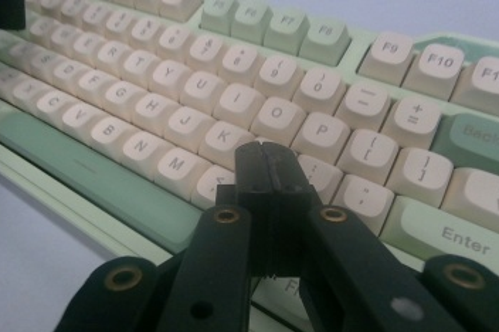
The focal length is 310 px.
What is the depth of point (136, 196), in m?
0.116
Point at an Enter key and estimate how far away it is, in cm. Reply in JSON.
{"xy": [424, 230], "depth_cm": 9.5}
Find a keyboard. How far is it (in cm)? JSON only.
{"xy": [107, 102], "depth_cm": 14.1}
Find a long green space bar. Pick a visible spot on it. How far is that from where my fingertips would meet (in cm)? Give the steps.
Where the fingertips would meet: pixel (263, 188), depth ~ 11.2 cm
Long green space bar: pixel (138, 202), depth ~ 11.5 cm
Ahead = object depth - fingertip depth = 11.5 - 11.2 = 0.3 cm
Right of the fingertips ~ -4.7 cm
Down from the fingertips ~ 0.5 cm
Total distance = sqrt(ahead**2 + right**2 + down**2) = sqrt(0.3**2 + (-4.7)**2 + 0.5**2) = 4.7 cm
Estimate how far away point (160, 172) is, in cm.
11.8
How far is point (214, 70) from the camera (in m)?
0.142
